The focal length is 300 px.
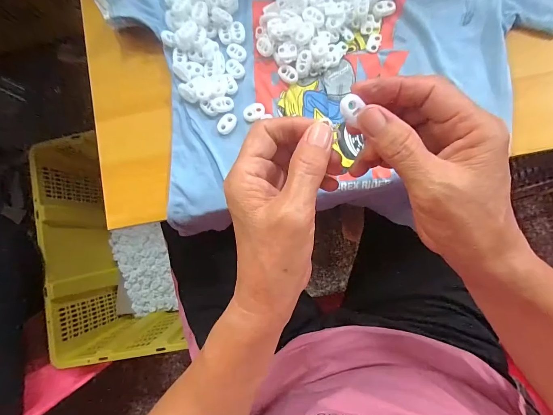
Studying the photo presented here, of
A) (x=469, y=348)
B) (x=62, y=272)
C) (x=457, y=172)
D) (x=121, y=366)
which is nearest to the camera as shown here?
(x=457, y=172)

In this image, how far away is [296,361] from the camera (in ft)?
1.158

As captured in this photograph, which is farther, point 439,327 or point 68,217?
point 68,217

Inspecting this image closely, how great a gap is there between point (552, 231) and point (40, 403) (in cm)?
117.0

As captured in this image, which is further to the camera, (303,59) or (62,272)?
(62,272)

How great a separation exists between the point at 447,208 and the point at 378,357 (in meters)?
0.214

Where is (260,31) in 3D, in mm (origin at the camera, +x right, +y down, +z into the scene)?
(-17, -183, 317)

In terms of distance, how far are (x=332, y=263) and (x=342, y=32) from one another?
615 mm

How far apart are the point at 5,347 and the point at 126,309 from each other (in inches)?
9.83

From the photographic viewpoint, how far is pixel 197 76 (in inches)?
12.60

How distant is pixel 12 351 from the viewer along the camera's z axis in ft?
2.117

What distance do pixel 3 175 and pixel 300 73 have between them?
0.939 m

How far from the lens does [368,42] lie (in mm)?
308

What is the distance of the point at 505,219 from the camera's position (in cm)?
17.6

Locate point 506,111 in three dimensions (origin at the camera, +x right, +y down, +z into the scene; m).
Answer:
(0.217, -0.091, 0.287)

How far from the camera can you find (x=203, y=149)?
0.318m

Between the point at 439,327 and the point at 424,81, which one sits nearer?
the point at 424,81

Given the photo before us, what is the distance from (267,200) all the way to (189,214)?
6.12 inches

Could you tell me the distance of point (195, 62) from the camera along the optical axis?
0.322 meters

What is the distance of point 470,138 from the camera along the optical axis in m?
0.174

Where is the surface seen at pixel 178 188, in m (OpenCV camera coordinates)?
(-0.100, -0.020, 0.313)

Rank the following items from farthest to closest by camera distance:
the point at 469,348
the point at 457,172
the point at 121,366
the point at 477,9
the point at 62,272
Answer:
the point at 121,366, the point at 62,272, the point at 469,348, the point at 477,9, the point at 457,172

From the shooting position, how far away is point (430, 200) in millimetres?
175
